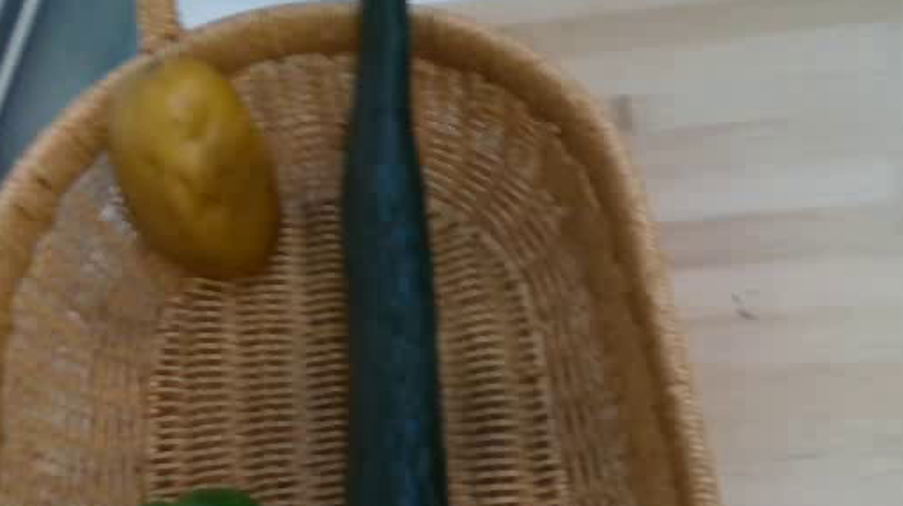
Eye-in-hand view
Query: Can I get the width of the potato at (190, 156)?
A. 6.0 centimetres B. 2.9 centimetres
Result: A
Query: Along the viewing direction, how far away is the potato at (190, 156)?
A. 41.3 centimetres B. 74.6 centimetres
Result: A
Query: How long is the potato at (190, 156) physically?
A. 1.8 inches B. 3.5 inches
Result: B
